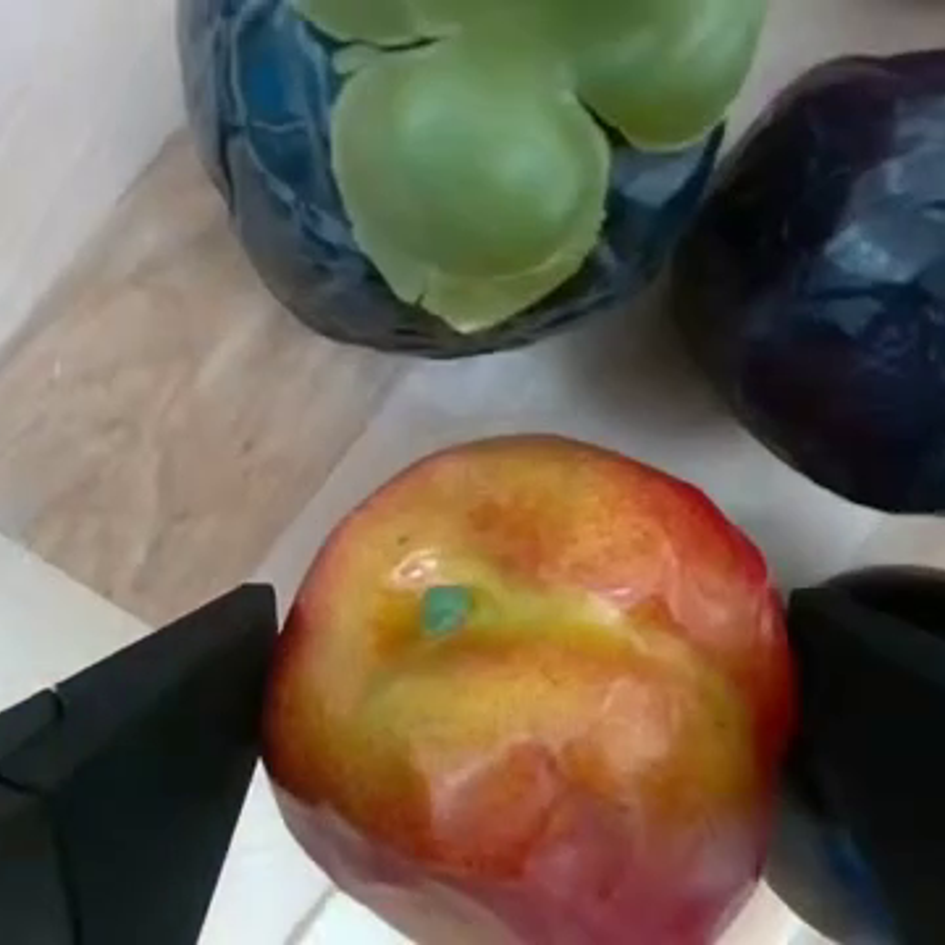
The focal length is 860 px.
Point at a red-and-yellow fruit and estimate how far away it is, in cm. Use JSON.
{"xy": [518, 683], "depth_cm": 8.0}
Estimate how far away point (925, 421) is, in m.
0.097
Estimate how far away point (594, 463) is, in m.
0.095
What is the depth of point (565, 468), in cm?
9.3
